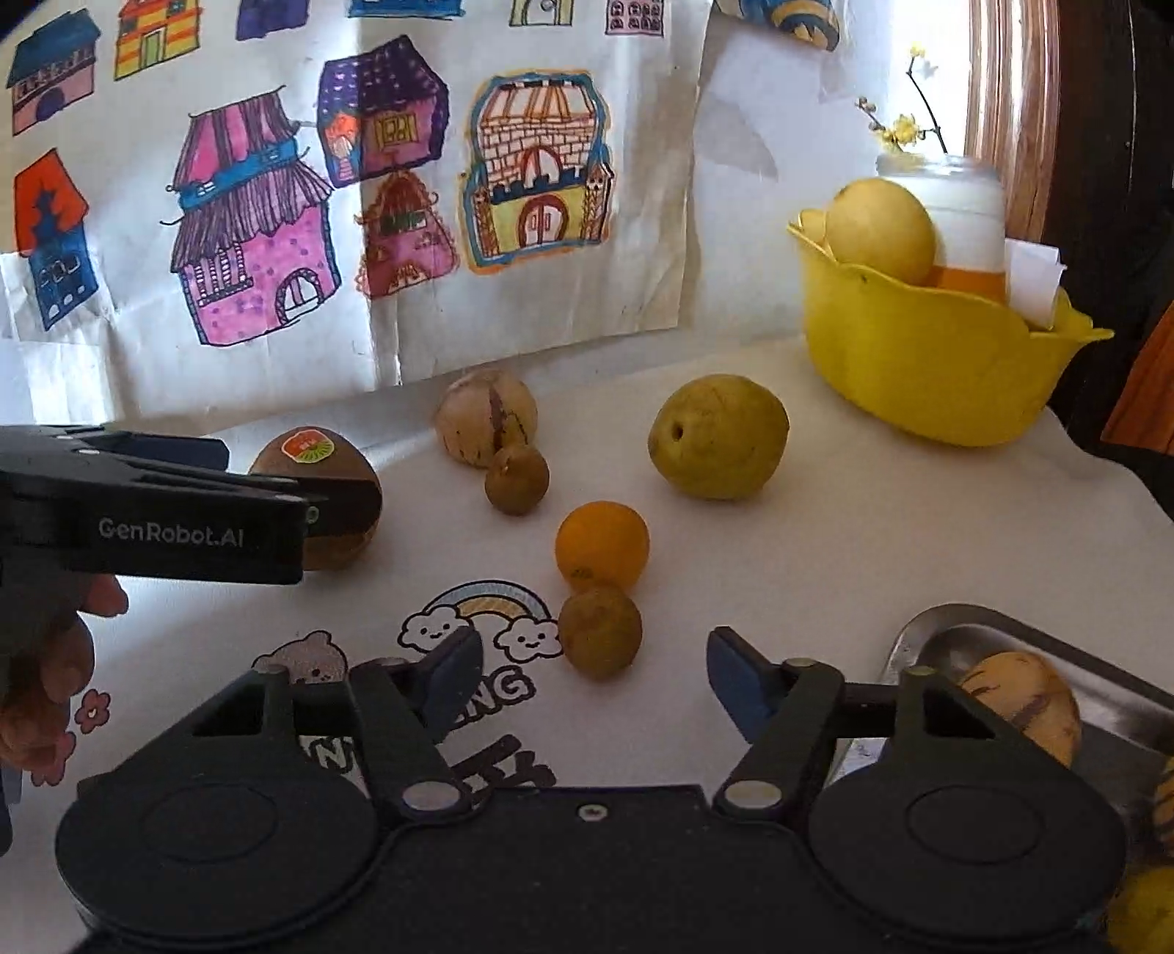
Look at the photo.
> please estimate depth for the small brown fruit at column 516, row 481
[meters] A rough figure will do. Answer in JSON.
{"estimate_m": 0.22}
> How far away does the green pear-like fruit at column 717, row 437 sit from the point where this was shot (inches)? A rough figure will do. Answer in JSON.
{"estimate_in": 8}
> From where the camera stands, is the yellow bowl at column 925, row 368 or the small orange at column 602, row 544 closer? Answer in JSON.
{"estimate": "small orange"}
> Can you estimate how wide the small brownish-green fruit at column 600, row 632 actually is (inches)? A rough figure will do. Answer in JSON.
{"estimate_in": 1}
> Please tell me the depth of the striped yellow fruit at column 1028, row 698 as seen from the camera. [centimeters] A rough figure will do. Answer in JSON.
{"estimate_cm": 11}
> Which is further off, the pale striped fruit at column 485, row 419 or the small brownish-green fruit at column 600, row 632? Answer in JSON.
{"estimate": "pale striped fruit"}
